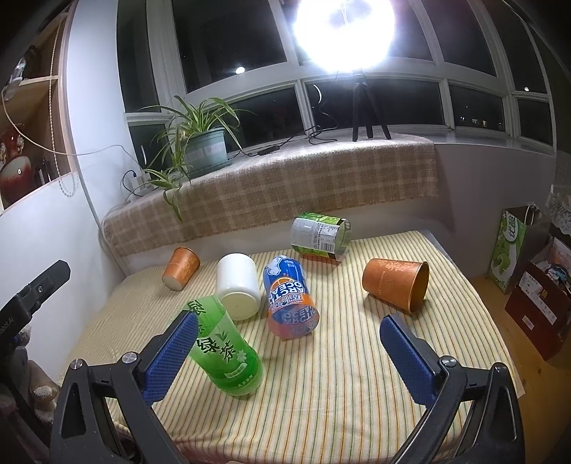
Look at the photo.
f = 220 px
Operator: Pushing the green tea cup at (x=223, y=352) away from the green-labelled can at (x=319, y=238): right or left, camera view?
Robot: Left
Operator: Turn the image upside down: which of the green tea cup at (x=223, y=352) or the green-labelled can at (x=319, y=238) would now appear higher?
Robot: The green tea cup
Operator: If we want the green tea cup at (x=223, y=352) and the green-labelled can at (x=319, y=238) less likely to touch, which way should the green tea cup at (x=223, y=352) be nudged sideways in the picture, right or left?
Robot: Left
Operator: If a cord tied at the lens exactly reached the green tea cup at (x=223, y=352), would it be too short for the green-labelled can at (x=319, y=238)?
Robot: Yes
